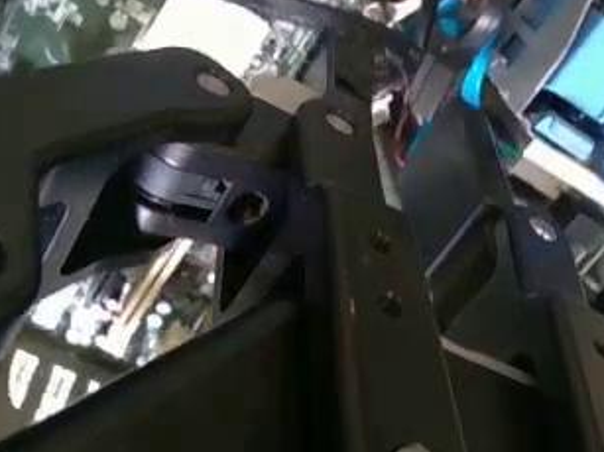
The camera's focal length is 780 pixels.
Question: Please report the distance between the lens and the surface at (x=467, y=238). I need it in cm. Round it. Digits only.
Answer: 12

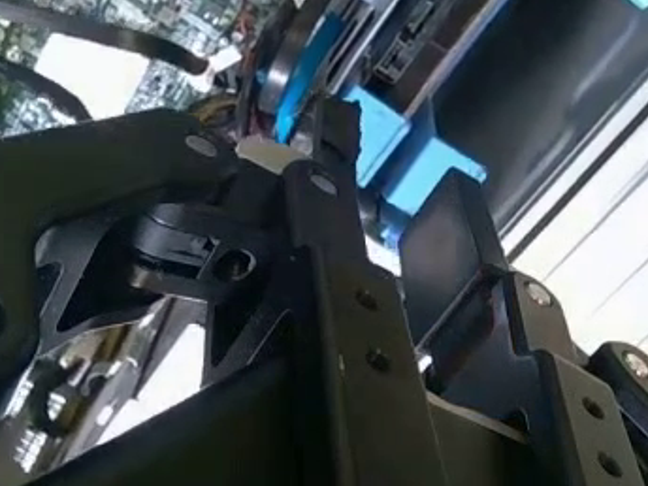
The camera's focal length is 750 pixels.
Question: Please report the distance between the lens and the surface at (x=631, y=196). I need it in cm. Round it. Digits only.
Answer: 40

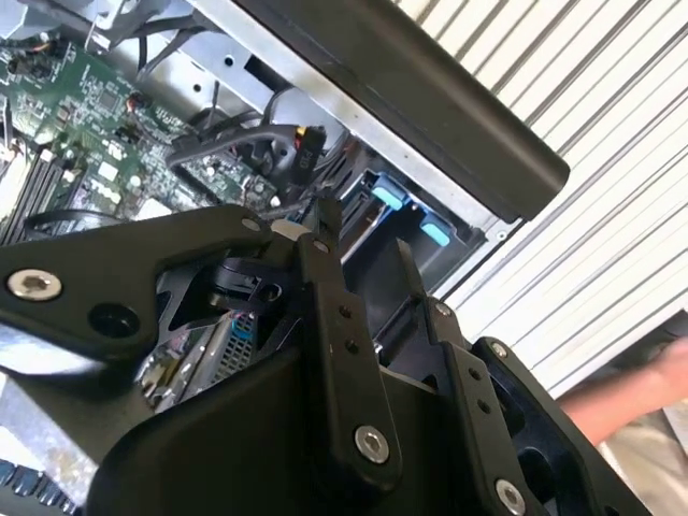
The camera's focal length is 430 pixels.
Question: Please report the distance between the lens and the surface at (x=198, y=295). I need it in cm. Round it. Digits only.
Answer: 10

